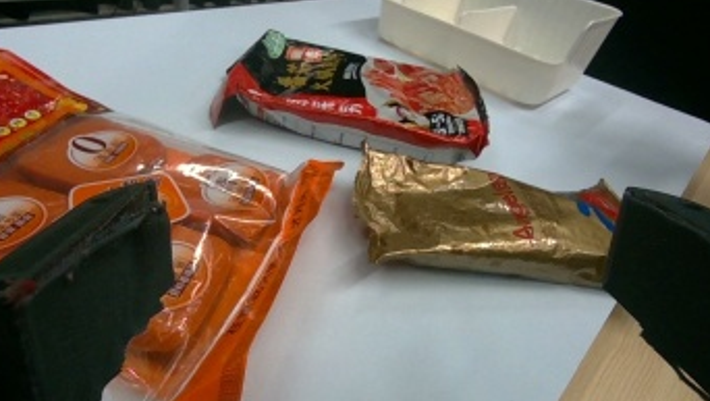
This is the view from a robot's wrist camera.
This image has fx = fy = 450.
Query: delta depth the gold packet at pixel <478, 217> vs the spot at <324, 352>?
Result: roughly 49 mm
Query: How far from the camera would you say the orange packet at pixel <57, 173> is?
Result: roughly 224 mm
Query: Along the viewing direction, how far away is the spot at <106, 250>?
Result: roughly 65 mm
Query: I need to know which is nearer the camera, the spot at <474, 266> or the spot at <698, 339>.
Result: the spot at <698, 339>
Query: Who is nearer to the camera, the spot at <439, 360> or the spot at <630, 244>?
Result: the spot at <630, 244>
